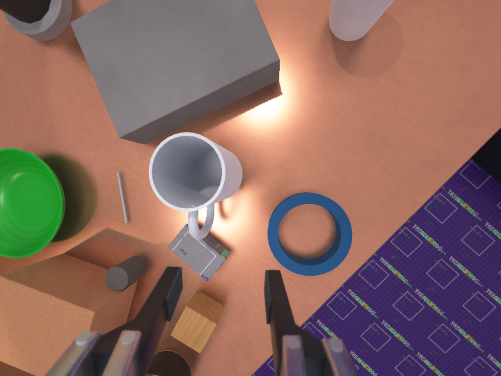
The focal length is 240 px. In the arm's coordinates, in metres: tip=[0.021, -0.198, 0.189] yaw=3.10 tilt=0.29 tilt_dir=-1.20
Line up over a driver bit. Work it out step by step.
Driver bit: at (122, 197)
Spot straight below the gripper: (255, 217)
Gap right in the image ≈ -0.189 m
Gap up in the image ≈ 0.019 m
Image right, in the arm's axes = (cos(yaw), sin(yaw)) = (cos(3.10), sin(3.10)) = (-0.999, 0.042)
Image up, in the arm's axes = (-sin(yaw), cos(yaw)) = (-0.042, -0.999)
Move = gap right × image right + gap up × image up = -0.189 × (-0.999, 0.042) + 0.019 × (-0.042, -0.999) = (0.188, -0.027) m
Target = tip + move = (0.021, -0.198) + (0.188, -0.027) = (0.209, -0.225) m
Length of the move = √(0.188² + (-0.027)²) = 0.190 m
Already lined up (within 0.02 m)? 0.190 ≥ 0.02, so no
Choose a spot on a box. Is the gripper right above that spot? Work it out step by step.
Box: at (199, 253)
Spot straight below the gripper: (255, 217)
Gap right in the image ≈ -0.067 m
Gap up in the image ≈ -0.044 m
Image right, in the arm's axes = (cos(yaw), sin(yaw)) = (cos(3.10), sin(3.10)) = (-0.999, 0.042)
Image up, in the arm's axes = (-sin(yaw), cos(yaw)) = (-0.042, -0.999)
Move = gap right × image right + gap up × image up = -0.067 × (-0.999, 0.042) + (-0.044) × (-0.042, -0.999) = (0.069, 0.041) m
Target = tip + move = (0.021, -0.198) + (0.069, 0.041) = (0.090, -0.157) m
Length of the move = √(0.069² + 0.041²) = 0.080 m
Lined up (within 0.02 m)? 0.080 ≥ 0.02, so no
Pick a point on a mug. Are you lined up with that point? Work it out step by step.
Mug: at (193, 177)
Spot straight below the gripper: (255, 217)
Gap right in the image ≈ -0.087 m
Gap up in the image ≈ 0.051 m
Image right, in the arm's axes = (cos(yaw), sin(yaw)) = (cos(3.10), sin(3.10)) = (-0.999, 0.042)
Image up, in the arm's axes = (-sin(yaw), cos(yaw)) = (-0.042, -0.999)
Move = gap right × image right + gap up × image up = -0.087 × (-0.999, 0.042) + 0.051 × (-0.042, -0.999) = (0.085, -0.055) m
Target = tip + move = (0.021, -0.198) + (0.085, -0.055) = (0.106, -0.253) m
Length of the move = √(0.085² + (-0.055)²) = 0.101 m
Lined up (within 0.02 m)? 0.101 ≥ 0.02, so no
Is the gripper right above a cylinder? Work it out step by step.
Cylinder: at (125, 273)
Spot straight below the gripper: (255, 217)
Gap right in the image ≈ -0.156 m
Gap up in the image ≈ -0.072 m
Image right, in the arm's axes = (cos(yaw), sin(yaw)) = (cos(3.10), sin(3.10)) = (-0.999, 0.042)
Image up, in the arm's axes = (-sin(yaw), cos(yaw)) = (-0.042, -0.999)
Move = gap right × image right + gap up × image up = -0.156 × (-0.999, 0.042) + (-0.072) × (-0.042, -0.999) = (0.159, 0.065) m
Target = tip + move = (0.021, -0.198) + (0.159, 0.065) = (0.180, -0.133) m
Length of the move = √(0.159² + 0.065²) = 0.172 m
Lined up (within 0.02 m)? 0.172 ≥ 0.02, so no
